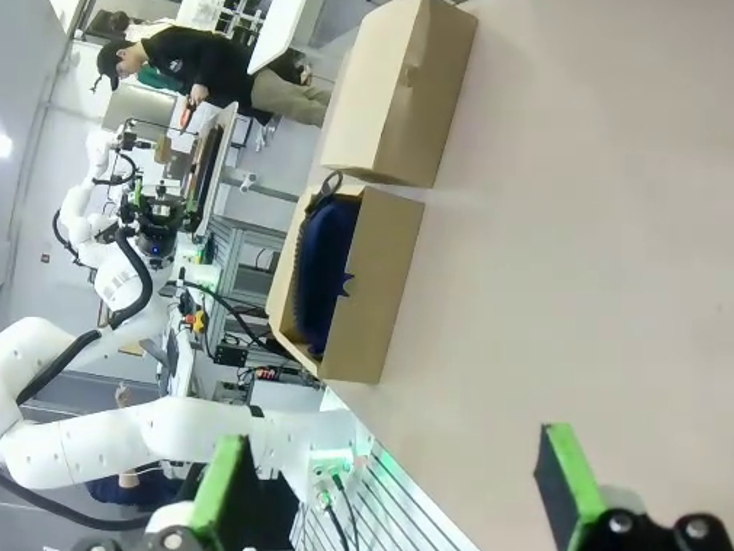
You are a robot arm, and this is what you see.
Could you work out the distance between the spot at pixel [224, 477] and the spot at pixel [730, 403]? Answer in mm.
Approximately 310mm
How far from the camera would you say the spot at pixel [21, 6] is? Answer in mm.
Approximately 2813mm
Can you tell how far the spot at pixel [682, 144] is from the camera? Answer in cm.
Approximately 33.9cm
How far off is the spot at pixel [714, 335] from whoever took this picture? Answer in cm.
Approximately 29.4cm
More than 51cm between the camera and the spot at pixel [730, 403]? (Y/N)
N
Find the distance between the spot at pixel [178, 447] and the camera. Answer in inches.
Approximately 29.8in
